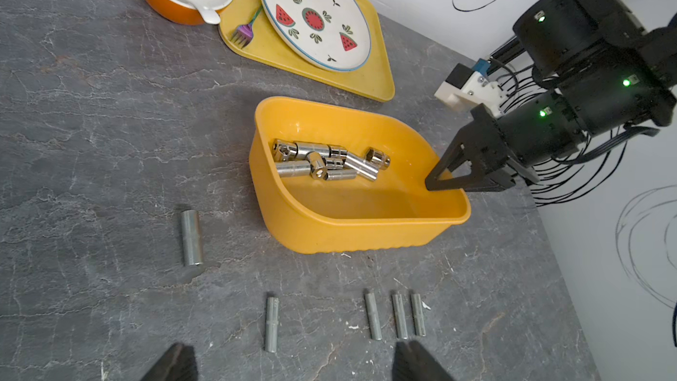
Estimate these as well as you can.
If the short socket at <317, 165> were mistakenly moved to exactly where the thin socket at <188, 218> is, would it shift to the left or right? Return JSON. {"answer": "left"}
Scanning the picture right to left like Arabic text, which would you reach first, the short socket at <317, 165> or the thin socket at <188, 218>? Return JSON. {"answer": "the short socket"}
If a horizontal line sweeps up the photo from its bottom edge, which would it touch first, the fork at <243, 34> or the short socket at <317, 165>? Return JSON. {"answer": "the short socket"}
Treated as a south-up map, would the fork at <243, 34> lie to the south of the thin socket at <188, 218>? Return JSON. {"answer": "yes"}
